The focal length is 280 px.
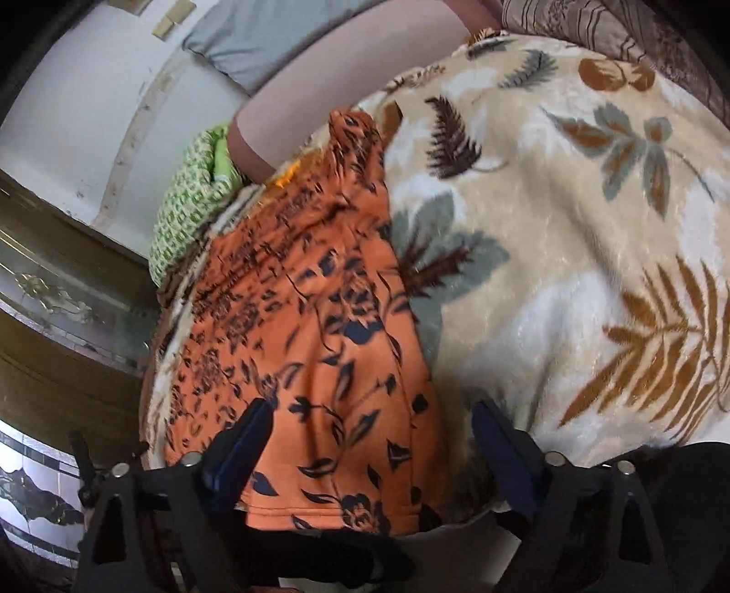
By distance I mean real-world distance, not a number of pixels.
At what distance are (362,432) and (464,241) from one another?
0.144 metres

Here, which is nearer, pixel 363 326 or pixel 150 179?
pixel 363 326

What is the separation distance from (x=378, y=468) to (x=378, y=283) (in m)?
0.119

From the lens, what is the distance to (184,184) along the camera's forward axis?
1.957 ft

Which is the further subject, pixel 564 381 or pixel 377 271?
pixel 377 271

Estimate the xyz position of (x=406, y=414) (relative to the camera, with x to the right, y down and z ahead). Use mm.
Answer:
(20, 53, 150)

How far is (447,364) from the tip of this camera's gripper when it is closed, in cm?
5.5

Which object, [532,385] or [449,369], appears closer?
[532,385]

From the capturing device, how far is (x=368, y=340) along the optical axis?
0.176 m

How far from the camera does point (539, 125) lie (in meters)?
0.151

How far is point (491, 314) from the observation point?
0.154m

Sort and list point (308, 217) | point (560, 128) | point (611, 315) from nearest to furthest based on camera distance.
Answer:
point (611, 315) < point (560, 128) < point (308, 217)

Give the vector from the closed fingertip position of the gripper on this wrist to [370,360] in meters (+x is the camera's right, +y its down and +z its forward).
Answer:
(0.000, -0.012, 0.043)

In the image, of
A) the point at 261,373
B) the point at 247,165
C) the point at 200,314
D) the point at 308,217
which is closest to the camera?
the point at 261,373

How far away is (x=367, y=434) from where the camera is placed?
0.158 m

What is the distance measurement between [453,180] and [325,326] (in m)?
0.160

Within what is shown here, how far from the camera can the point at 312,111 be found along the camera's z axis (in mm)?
520

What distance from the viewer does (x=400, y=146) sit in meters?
0.291

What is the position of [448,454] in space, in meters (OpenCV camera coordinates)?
(0.043, 0.073, 0.137)

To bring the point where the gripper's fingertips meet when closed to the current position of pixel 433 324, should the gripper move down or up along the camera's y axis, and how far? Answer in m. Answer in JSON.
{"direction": "up", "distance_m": 0.033}

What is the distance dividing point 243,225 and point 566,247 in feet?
1.801

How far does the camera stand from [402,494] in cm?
13.1

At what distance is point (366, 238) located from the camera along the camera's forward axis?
22.1 centimetres

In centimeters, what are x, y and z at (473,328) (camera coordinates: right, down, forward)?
(6.2, 0.5, 15.9)

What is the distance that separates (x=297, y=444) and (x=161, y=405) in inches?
20.92

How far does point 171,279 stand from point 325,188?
68.0 centimetres

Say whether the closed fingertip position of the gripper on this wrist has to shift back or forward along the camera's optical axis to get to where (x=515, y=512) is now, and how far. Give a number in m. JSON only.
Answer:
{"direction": "back", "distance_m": 0.071}
